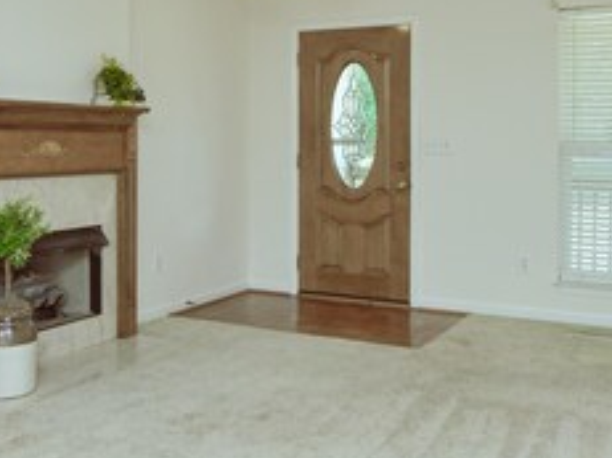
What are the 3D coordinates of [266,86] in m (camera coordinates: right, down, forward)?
(-0.32, -1.18, 6.46)

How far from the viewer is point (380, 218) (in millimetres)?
6129

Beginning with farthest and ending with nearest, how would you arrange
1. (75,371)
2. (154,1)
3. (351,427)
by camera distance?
(154,1), (75,371), (351,427)

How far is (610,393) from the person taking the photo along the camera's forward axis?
4030mm

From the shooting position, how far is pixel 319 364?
451cm

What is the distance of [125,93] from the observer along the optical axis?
477 cm

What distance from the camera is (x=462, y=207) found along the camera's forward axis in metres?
5.86

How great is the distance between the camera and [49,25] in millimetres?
4446

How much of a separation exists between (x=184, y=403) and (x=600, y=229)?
3133 mm

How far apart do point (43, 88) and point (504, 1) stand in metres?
3.17

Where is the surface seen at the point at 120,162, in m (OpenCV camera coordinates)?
(-1.13, -0.42, 4.92)

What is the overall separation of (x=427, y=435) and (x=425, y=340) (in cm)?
163

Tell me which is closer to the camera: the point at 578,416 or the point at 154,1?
the point at 578,416

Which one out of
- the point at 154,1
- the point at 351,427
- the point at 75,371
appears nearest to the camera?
the point at 351,427

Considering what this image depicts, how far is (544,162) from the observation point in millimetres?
5542

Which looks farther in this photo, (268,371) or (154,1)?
(154,1)

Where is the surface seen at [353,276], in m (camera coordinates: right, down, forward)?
(0.37, 0.35, 6.28)

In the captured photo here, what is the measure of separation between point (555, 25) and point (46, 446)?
412 cm

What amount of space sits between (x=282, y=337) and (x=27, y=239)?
1743 mm

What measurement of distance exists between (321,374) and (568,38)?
9.48ft

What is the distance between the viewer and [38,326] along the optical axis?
4577 mm

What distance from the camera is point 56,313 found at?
4.86 meters
